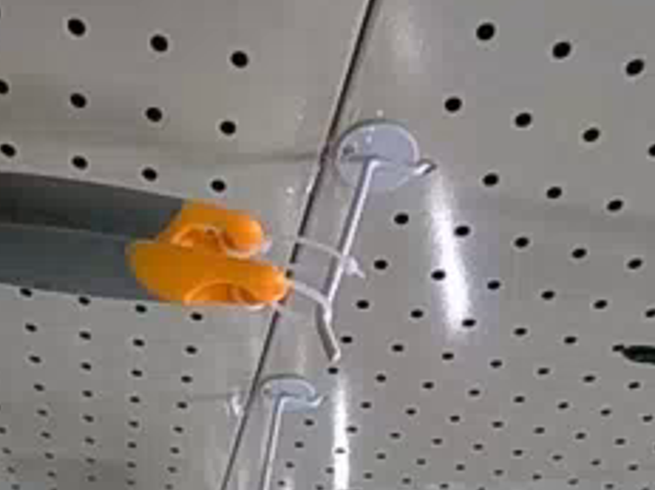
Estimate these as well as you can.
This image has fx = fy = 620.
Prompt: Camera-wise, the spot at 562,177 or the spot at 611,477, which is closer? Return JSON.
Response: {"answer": "spot at 562,177"}

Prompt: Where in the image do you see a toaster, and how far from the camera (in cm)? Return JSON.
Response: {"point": null, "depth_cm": null}

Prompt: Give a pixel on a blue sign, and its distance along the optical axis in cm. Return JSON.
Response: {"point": null, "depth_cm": null}

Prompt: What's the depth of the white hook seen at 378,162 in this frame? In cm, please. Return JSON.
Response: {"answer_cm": 25.1}

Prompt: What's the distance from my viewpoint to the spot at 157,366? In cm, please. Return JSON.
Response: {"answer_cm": 34.5}

